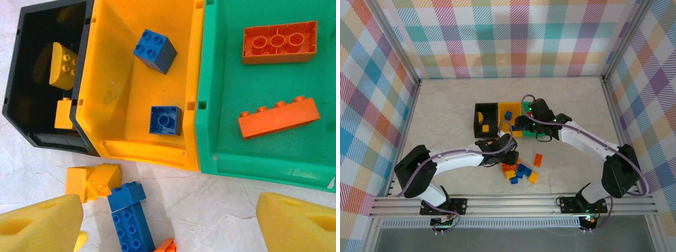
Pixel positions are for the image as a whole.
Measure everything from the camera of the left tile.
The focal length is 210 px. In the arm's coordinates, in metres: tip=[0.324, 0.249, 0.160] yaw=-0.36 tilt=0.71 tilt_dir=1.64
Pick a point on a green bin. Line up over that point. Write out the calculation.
Green bin: pixel (236, 157)
Where the gripper would land: (213, 180)
Offset right in the image ≈ 0.028 m
Offset up in the image ≈ 0.023 m
Image right, in the arm's axes = (cos(yaw), sin(yaw)) = (cos(-0.36), sin(-0.36)) = (0.936, -0.352)
Image up, in the arm's axes = (-sin(yaw), cos(yaw)) = (0.352, 0.936)
Move = offset right · image right + offset up · image up = 0.028 · (0.936, -0.352) + 0.023 · (0.352, 0.936) = (0.034, 0.012) m
Goal = tip + move = (0.324, 0.249) + (0.034, 0.012) = (0.358, 0.261) m
Length of the move = √(0.034² + 0.012²) = 0.036 m
Lined up already (within 0.02 m)? 0.036 ≥ 0.02, so no
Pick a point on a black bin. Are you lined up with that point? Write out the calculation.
Black bin: pixel (47, 141)
Where the gripper would land: (213, 180)
Offset right in the image ≈ -0.215 m
Offset up in the image ≈ 0.051 m
Image right, in the arm's axes = (cos(yaw), sin(yaw)) = (cos(-0.36), sin(-0.36)) = (0.936, -0.352)
Image up, in the arm's axes = (-sin(yaw), cos(yaw)) = (0.352, 0.936)
Move = offset right · image right + offset up · image up = -0.215 · (0.936, -0.352) + 0.051 · (0.352, 0.936) = (-0.183, 0.123) m
Goal = tip + move = (0.324, 0.249) + (-0.183, 0.123) = (0.141, 0.372) m
Length of the move = √((-0.183)² + 0.123²) = 0.220 m
Lined up (within 0.02 m)? 0.220 ≥ 0.02, so no
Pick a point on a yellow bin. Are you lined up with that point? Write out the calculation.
Yellow bin: pixel (126, 89)
Where the gripper would land: (213, 180)
Offset right in the image ≈ -0.105 m
Offset up in the image ≈ 0.114 m
Image right, in the arm's axes = (cos(yaw), sin(yaw)) = (cos(-0.36), sin(-0.36)) = (0.936, -0.352)
Image up, in the arm's axes = (-sin(yaw), cos(yaw)) = (0.352, 0.936)
Move = offset right · image right + offset up · image up = -0.105 · (0.936, -0.352) + 0.114 · (0.352, 0.936) = (-0.058, 0.144) m
Goal = tip + move = (0.324, 0.249) + (-0.058, 0.144) = (0.266, 0.393) m
Length of the move = √((-0.058)² + 0.144²) = 0.155 m
Lined up (within 0.02 m)? 0.155 ≥ 0.02, so no
